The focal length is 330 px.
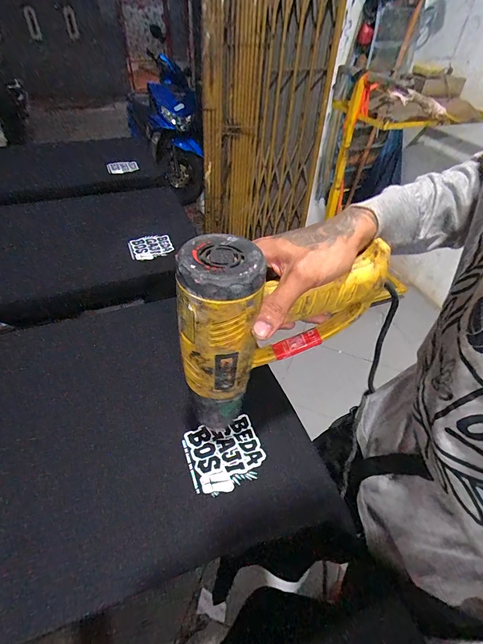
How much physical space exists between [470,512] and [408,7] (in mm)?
1847

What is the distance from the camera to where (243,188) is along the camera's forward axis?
1.83 m

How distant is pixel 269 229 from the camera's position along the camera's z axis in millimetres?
2071

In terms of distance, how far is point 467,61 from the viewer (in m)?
1.36

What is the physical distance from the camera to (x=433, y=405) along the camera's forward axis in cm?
30.1

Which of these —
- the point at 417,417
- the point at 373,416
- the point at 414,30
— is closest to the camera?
the point at 417,417

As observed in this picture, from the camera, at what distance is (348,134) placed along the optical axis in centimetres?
128.7

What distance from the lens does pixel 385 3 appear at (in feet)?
4.30

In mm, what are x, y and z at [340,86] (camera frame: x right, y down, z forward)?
(459, -1087, 1533)

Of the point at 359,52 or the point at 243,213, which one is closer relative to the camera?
the point at 359,52

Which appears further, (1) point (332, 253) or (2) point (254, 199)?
(2) point (254, 199)

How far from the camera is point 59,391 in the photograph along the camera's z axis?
583mm

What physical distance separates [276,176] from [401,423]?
1.72 metres

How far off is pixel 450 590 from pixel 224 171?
1729 mm

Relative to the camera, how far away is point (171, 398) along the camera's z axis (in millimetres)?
662

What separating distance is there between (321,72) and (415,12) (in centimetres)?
40.9

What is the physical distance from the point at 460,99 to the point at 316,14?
667 mm

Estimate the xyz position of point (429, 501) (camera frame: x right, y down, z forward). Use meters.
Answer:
(0.186, 0.178, 0.330)

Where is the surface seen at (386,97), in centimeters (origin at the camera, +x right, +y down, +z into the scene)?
(56.6, -87.4, 129.4)

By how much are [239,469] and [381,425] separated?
0.21 meters

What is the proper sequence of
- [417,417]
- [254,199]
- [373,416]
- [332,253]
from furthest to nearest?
[254,199] > [373,416] > [417,417] > [332,253]

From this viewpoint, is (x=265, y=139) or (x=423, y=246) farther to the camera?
(x=265, y=139)

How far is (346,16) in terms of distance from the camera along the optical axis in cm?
135.7
